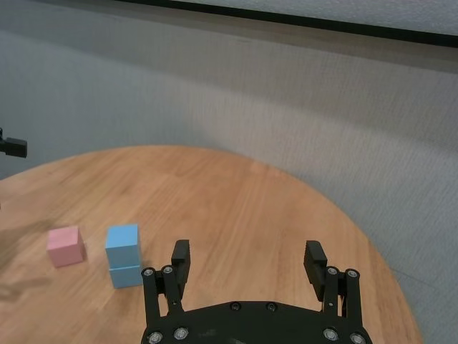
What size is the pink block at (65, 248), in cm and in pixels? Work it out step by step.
True span ≈ 4.1 cm
Endpoints: (61, 227), (69, 264)
Apparent span = sqrt((69 - 61)^2 + (264 - 227)^2) = 38 px
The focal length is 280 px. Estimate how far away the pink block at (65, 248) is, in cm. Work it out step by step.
Depth = focal length * true span / apparent span = 280 * 4.1 / 38 = 30.2 cm
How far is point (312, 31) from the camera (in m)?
0.38
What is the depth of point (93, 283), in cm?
29.6
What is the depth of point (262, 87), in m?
0.46
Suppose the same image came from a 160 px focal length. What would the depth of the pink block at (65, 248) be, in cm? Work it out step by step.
Depth = focal length * true span / apparent span = 160 * 4.1 / 38 = 17.3 cm
